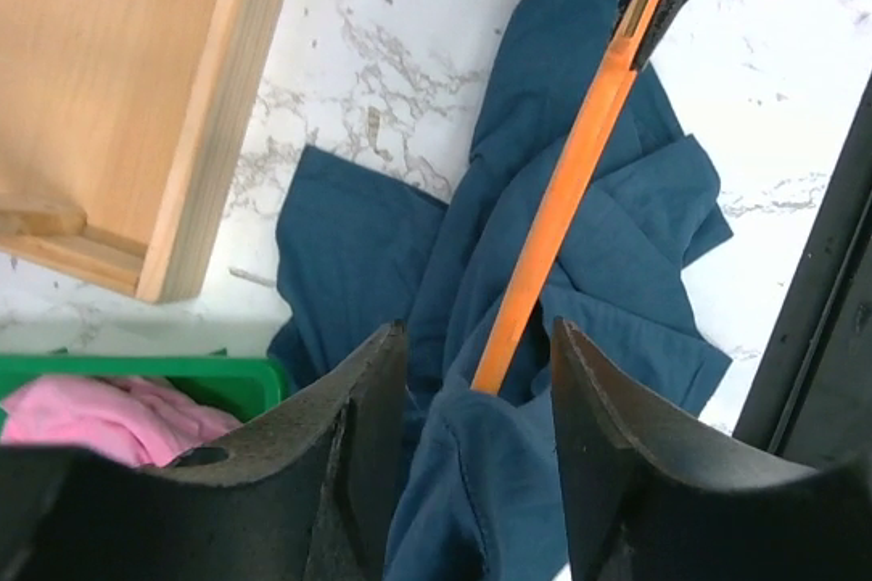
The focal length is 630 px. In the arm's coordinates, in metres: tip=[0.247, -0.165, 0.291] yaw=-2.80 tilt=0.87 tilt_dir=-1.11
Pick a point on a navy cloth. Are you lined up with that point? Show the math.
Navy cloth: pixel (375, 255)
Spot straight below the gripper: (507, 310)
Offset right in the picture ≈ -0.115 m
Offset up in the picture ≈ 0.017 m
Picture right, in the arm's axes = (cos(yaw), sin(yaw)) = (cos(-2.80), sin(-2.80)) = (-0.942, -0.335)
Picture up, in the arm's axes = (-sin(yaw), cos(yaw)) = (0.335, -0.942)
Move = offset right × picture right + offset up × picture up = -0.115 × (-0.942, -0.335) + 0.017 × (0.335, -0.942) = (0.114, 0.023) m
Target = tip + move = (0.247, -0.165) + (0.114, 0.023) = (0.361, -0.142) m
Length of the move = √(0.114² + 0.023²) = 0.116 m
Lined up (within 0.02 m)? 0.116 ≥ 0.02, so no
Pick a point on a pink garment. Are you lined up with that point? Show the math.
Pink garment: pixel (137, 420)
Spot straight below the gripper: (507, 310)
Offset right in the picture ≈ -0.253 m
Offset up in the picture ≈ -0.086 m
Picture right, in the arm's axes = (cos(yaw), sin(yaw)) = (cos(-2.80), sin(-2.80)) = (-0.942, -0.335)
Picture up, in the arm's axes = (-sin(yaw), cos(yaw)) = (0.335, -0.942)
Move = offset right × picture right + offset up × picture up = -0.253 × (-0.942, -0.335) + (-0.086) × (0.335, -0.942) = (0.210, 0.166) m
Target = tip + move = (0.247, -0.165) + (0.210, 0.166) = (0.457, 0.001) m
Length of the move = √(0.210² + 0.166²) = 0.268 m
Lined up (within 0.02 m)? 0.268 ≥ 0.02, so no
